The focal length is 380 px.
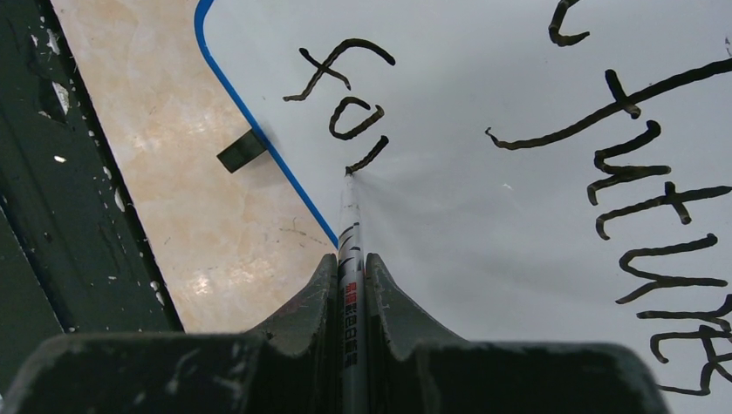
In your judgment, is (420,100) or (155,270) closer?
(420,100)

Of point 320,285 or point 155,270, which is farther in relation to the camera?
point 155,270

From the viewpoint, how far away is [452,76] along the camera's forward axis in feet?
0.431

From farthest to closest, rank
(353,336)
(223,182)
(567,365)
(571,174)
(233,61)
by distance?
(223,182) > (233,61) > (571,174) > (353,336) > (567,365)

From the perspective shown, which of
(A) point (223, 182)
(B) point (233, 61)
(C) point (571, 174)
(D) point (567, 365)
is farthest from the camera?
(A) point (223, 182)

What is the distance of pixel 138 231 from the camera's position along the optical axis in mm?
236

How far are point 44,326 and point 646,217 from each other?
12.76 inches

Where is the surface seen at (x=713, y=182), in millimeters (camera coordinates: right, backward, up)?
(101, -109, 7)

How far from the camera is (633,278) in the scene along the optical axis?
0.138 m

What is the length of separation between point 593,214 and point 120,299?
269mm

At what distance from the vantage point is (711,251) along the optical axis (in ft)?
0.389

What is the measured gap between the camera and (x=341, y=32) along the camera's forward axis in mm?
146

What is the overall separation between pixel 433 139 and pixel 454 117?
0.014 m

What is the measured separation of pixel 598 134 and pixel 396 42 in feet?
0.244

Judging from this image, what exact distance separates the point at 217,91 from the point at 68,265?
0.472 feet

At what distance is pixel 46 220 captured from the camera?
22.6 cm

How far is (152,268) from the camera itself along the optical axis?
24.1 centimetres

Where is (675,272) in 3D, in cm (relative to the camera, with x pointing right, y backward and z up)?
(10.6, -12.8, -2.2)

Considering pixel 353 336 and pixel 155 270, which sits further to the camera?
pixel 155 270

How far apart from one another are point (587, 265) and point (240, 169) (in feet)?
0.634

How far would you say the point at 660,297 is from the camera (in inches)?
5.35

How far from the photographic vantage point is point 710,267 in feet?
0.397

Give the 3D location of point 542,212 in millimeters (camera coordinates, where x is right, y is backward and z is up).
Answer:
(67, -144, -2)
